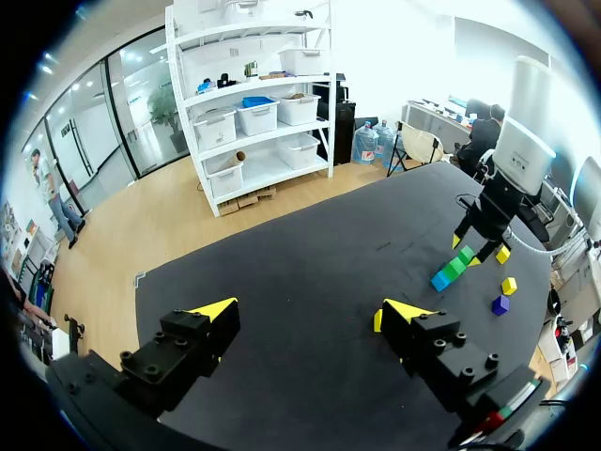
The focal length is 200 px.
Operator: What's the distance to the spot at pixel column 219, row 174 from the camera position in m? Tell me briefly.
Robot: The camera is 1.286 m from the spot at pixel column 219, row 174.
Operator: Depth estimate for the spot at pixel column 152, row 154, please. In m, please. Tell me briefly.
Robot: About 2.091 m.
Operator: depth from camera for the spot at pixel column 237, row 385
In m, please. Tell me briefly.
Robot: Roughly 0.207 m from the viewpoint.
